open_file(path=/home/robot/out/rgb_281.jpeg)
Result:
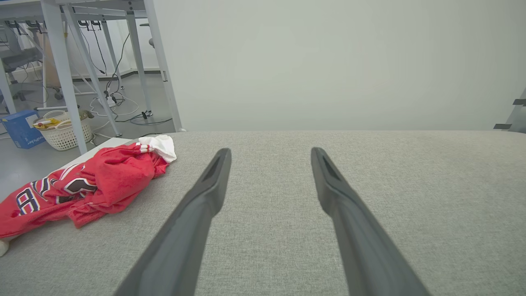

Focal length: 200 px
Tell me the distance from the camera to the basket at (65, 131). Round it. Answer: approx. 1.06 meters
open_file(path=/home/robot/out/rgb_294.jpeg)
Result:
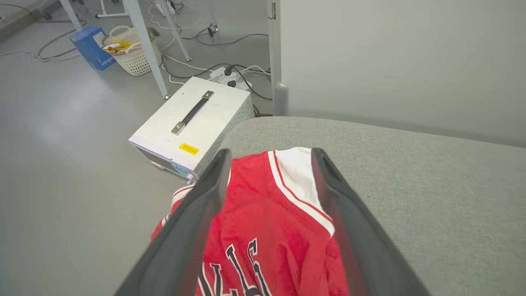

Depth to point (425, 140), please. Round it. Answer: approx. 0.31 meters
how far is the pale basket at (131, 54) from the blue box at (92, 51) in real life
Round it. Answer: approx. 0.31 meters
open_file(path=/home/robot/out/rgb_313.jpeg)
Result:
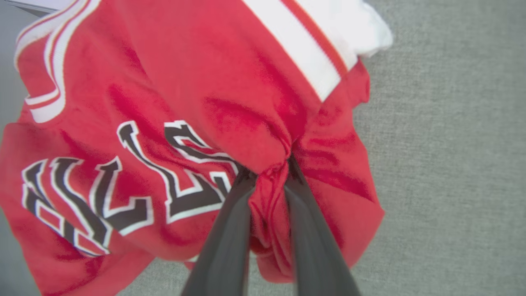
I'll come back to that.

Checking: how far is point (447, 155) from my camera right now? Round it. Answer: approx. 0.10 meters
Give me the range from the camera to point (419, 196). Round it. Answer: approx. 0.11 meters
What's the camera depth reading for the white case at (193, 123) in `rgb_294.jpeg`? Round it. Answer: approx. 0.62 meters
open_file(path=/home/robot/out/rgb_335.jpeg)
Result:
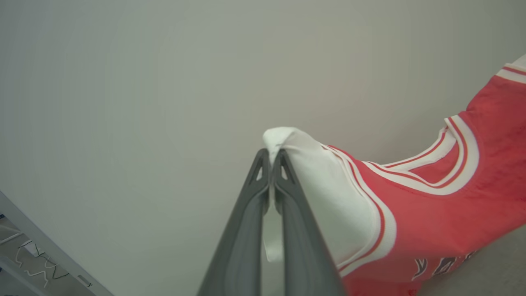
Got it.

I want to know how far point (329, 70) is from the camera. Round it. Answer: approx. 0.37 meters
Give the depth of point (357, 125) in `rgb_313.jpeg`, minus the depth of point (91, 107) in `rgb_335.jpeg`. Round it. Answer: -0.17 meters
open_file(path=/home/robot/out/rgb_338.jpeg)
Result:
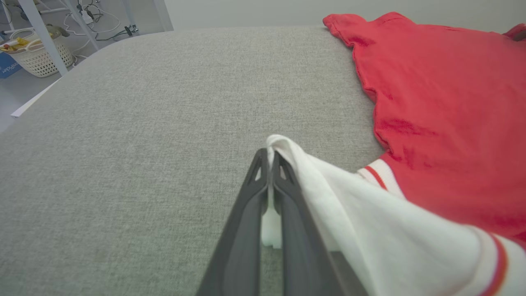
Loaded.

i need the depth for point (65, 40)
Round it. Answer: approx. 1.22 meters
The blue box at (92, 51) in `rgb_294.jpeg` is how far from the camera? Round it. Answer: approx. 1.06 meters
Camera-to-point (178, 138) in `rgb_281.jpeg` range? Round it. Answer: approx. 0.46 meters
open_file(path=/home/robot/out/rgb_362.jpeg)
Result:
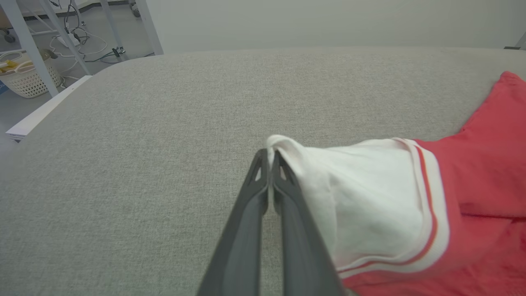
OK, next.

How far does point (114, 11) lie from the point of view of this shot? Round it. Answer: approx. 2.23 meters
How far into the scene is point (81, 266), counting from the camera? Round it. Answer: approx. 0.14 meters
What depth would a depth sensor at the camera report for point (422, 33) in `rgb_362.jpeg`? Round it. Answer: approx. 0.59 meters
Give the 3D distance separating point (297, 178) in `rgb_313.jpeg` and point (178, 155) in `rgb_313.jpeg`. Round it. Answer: approx. 0.07 meters
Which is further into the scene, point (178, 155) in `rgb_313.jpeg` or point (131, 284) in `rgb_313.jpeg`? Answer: point (131, 284) in `rgb_313.jpeg`
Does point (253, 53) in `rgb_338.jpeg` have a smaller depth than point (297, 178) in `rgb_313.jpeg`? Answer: no
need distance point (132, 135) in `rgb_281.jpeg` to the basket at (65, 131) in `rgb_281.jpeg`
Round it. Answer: approx. 0.33 meters
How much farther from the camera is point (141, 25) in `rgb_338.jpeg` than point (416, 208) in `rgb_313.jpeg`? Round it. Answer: 1.25 meters
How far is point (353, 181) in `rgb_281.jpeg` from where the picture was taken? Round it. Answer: approx. 0.30 meters
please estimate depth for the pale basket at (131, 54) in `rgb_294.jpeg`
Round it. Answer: approx. 0.96 meters
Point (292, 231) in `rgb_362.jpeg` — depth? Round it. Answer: approx. 0.06 meters
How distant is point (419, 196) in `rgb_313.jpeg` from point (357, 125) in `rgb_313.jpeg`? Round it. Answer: approx. 0.05 meters
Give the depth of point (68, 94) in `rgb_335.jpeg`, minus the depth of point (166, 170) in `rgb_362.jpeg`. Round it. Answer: 0.08 meters
